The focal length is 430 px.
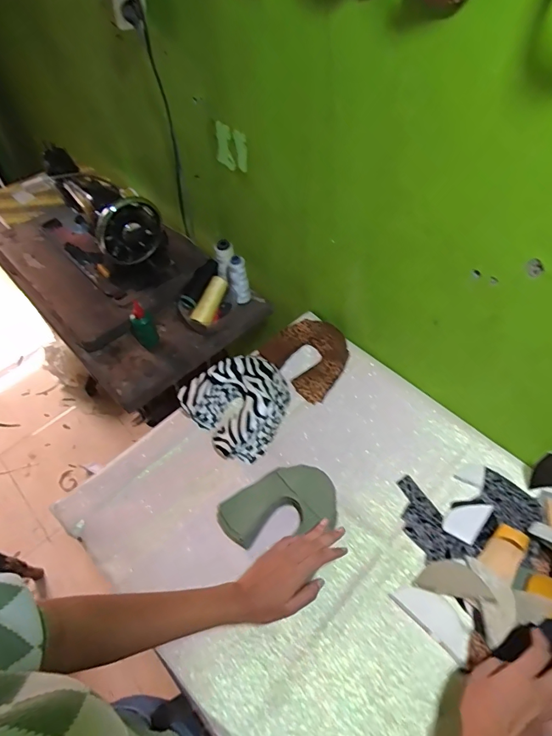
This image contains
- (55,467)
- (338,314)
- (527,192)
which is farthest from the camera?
(55,467)

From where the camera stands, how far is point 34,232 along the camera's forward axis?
1.09 meters

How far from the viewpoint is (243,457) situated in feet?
2.45

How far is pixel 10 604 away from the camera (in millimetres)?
335

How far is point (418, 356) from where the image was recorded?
0.77 metres

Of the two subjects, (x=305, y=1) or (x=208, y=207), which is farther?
(x=208, y=207)

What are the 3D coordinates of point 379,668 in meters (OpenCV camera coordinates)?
(0.137, 0.399, 0.572)

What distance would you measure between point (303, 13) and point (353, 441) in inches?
24.75

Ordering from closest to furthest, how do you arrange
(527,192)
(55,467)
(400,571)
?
(527,192), (400,571), (55,467)

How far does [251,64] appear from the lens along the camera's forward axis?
678mm

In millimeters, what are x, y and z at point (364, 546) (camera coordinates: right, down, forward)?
(135, 273, 661)

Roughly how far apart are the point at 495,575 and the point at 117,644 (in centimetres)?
50.5

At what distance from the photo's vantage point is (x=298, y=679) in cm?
56.6

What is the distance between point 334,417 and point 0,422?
1395 millimetres

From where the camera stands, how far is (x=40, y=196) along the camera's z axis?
1082 millimetres

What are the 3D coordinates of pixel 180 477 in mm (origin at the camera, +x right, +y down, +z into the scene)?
(-161, 186, 729)

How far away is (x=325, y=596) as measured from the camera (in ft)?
2.04

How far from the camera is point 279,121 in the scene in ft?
2.38

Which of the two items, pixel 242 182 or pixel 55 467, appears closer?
pixel 242 182

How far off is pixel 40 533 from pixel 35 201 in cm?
99.6

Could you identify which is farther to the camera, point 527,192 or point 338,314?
point 338,314

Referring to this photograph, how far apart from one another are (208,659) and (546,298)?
2.109 feet

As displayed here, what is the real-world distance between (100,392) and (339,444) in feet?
3.99
